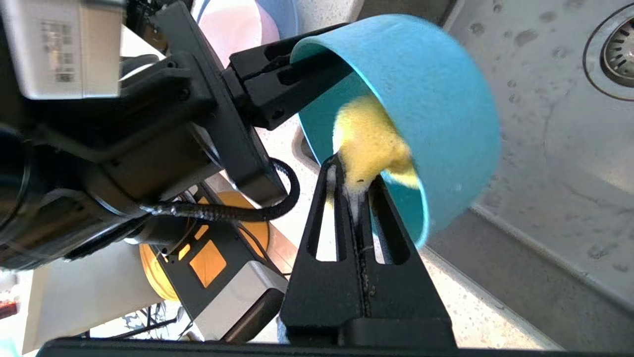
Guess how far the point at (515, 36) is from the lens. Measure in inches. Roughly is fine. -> 17 inches.
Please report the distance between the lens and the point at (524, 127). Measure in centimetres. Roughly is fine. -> 43 centimetres.
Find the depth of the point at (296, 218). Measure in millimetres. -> 397 millimetres.
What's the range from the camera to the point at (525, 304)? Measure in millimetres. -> 303 millimetres.
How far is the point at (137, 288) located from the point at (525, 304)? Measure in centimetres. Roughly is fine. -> 164 centimetres.
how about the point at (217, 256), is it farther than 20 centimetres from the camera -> Yes.
